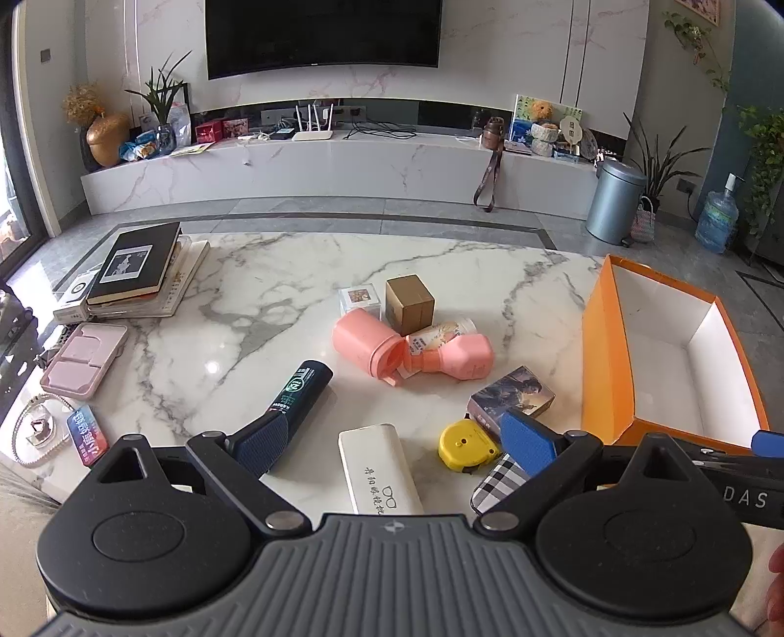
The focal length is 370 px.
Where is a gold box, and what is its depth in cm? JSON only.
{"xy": [408, 304], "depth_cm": 43.5}
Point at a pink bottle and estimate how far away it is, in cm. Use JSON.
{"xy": [456, 360], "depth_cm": 40.1}
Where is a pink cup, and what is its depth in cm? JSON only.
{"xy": [365, 345], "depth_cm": 39.6}
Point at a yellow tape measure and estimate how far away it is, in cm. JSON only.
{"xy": [463, 443], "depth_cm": 33.9}
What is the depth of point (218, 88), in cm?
154.7
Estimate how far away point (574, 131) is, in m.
1.61
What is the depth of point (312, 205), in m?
1.71
